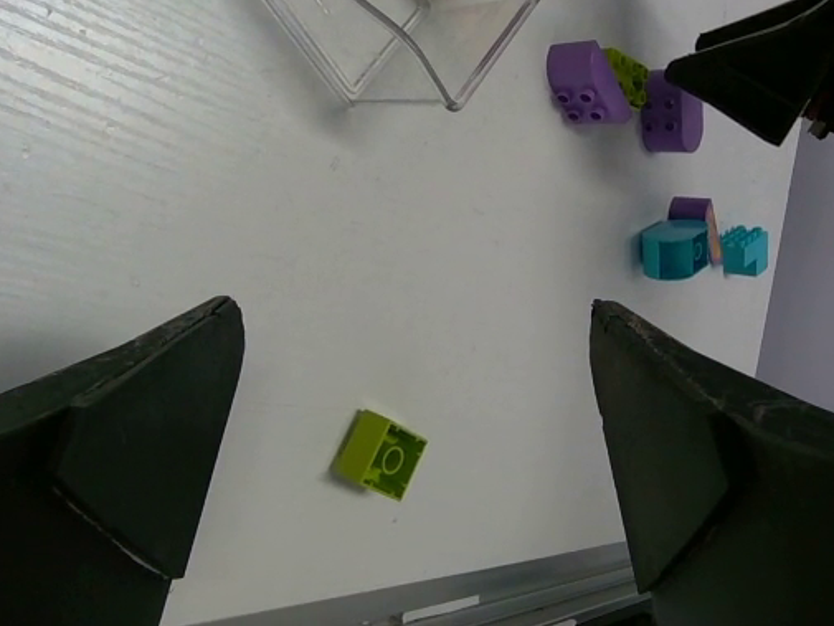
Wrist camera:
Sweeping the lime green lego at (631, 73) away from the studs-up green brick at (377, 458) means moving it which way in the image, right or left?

Right.

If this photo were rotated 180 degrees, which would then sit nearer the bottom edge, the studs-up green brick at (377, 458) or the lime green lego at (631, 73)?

The lime green lego.

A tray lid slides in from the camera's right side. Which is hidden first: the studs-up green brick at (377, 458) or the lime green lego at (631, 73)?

The lime green lego.

